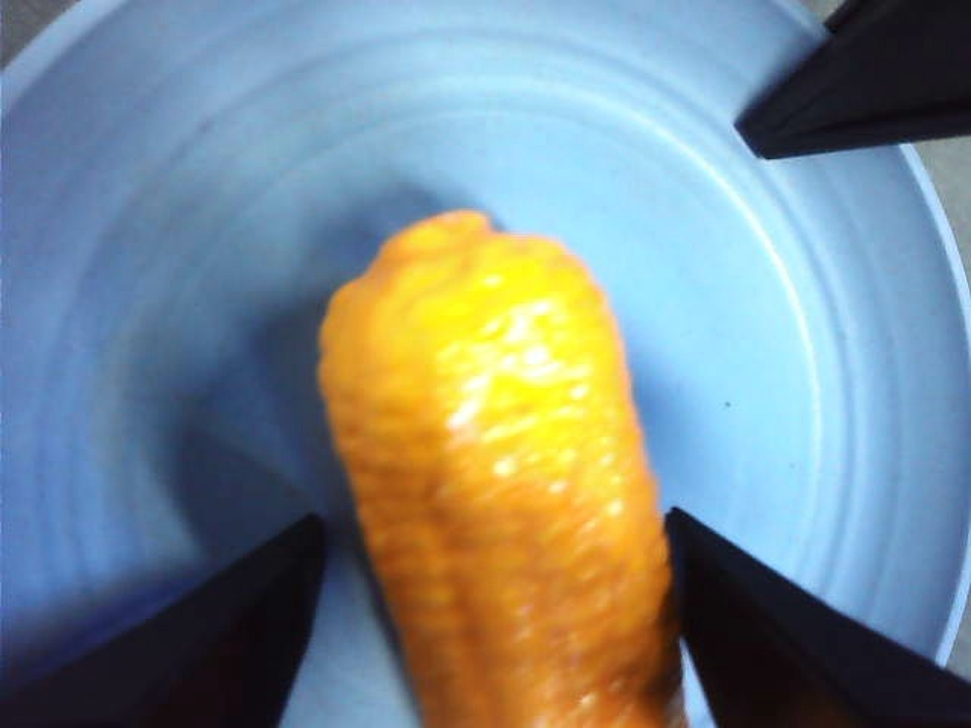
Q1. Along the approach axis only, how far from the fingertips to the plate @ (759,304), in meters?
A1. 0.047 m

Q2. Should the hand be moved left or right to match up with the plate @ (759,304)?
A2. right

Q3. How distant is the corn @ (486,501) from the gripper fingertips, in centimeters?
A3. 3.3 cm

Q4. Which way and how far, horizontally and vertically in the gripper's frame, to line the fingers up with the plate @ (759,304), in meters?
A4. right by 0.059 m and up by 0.029 m

